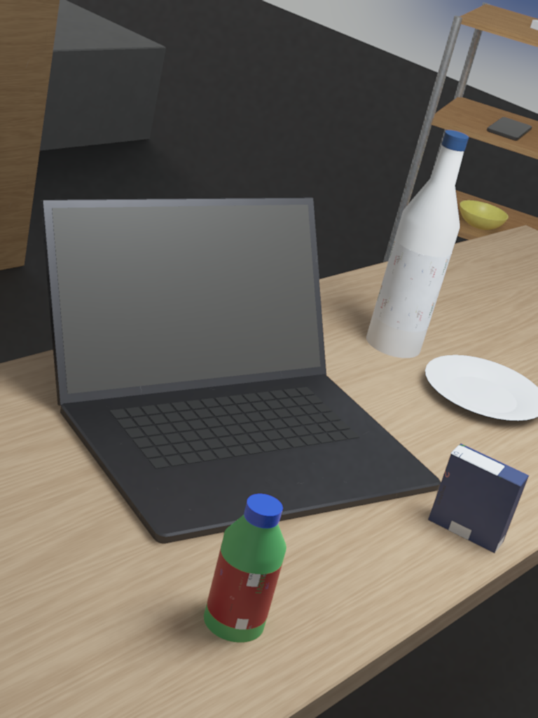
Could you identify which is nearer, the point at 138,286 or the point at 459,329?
the point at 138,286

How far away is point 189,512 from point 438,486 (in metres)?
0.30

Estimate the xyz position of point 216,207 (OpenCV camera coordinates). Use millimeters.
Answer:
(-62, -177, 1367)

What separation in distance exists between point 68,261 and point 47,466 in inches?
9.12

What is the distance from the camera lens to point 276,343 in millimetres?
1410

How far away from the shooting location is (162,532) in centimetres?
109.6

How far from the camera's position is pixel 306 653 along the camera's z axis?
1.01 meters

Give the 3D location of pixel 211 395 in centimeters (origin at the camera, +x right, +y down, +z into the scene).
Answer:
(-6.6, 4.1, 134.2)

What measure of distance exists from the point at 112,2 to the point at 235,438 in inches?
205.39

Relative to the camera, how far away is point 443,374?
60.13 inches

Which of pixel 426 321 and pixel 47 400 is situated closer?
pixel 47 400

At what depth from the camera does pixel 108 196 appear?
11.999 feet

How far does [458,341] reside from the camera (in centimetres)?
165.5

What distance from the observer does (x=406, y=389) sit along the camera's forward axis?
1489 mm

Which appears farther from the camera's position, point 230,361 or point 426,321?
point 426,321

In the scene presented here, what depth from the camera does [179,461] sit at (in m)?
1.21

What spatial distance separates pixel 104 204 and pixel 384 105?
431.5 centimetres
